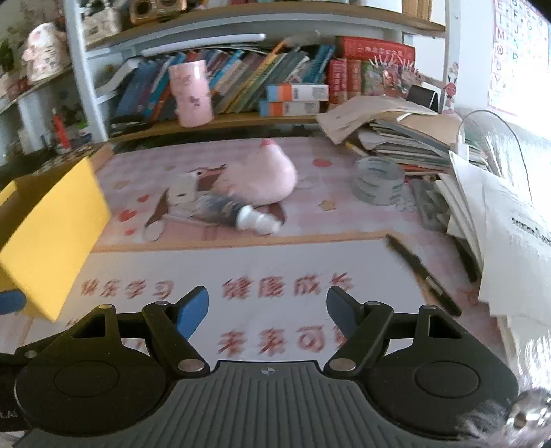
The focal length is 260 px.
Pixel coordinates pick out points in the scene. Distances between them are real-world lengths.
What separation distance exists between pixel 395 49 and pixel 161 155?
67.2 centimetres

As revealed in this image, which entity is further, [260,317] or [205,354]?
[260,317]

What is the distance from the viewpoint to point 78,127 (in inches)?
25.30

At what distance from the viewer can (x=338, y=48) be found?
0.548 m

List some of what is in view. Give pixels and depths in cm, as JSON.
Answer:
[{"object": "pink plush toy", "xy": [265, 179], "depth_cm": 33.3}, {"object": "white cap", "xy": [247, 219], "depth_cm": 32.2}, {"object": "black pen", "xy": [422, 274], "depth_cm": 25.8}]

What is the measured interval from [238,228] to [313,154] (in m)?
0.256

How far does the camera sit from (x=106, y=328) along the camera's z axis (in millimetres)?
65

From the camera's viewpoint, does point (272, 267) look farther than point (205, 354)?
Yes

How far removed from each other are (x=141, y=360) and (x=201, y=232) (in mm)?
296

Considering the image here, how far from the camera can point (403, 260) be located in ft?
0.926

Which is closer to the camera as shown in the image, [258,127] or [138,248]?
[138,248]

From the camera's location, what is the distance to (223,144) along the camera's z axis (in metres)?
0.571

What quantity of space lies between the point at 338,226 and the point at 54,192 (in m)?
0.384

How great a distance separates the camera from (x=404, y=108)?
0.415 m

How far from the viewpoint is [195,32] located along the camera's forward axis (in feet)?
1.838

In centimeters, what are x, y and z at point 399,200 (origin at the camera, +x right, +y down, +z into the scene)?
(21.4, -4.6, 37.4)

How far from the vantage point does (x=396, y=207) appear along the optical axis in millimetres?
360

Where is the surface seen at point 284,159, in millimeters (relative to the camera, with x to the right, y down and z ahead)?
(23, -94, 337)
